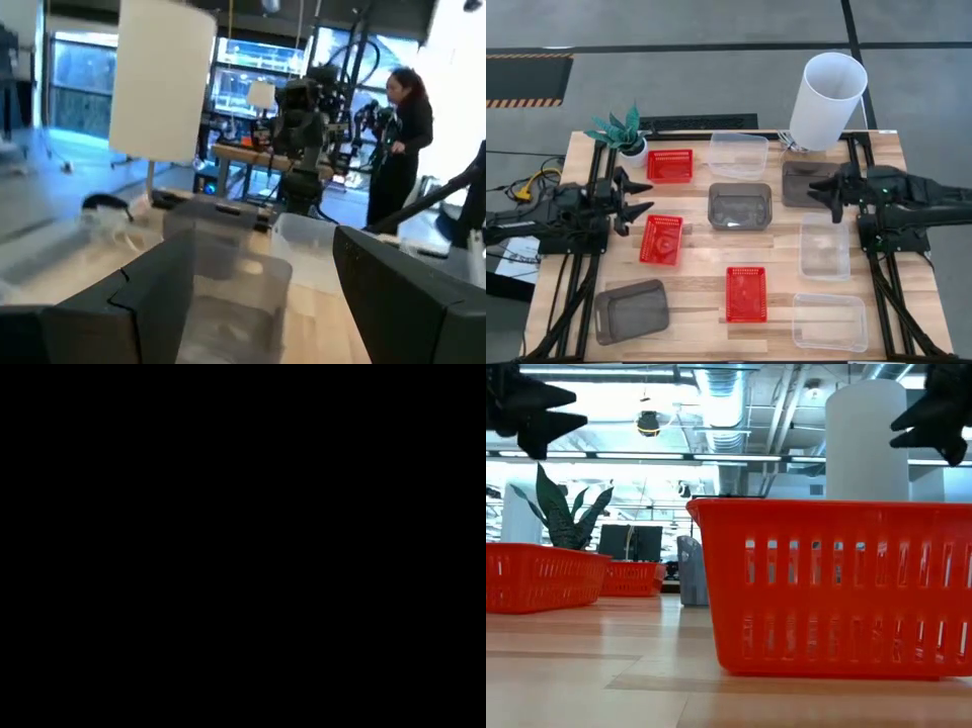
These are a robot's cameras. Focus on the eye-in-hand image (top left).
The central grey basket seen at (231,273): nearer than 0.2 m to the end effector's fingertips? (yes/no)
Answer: No.
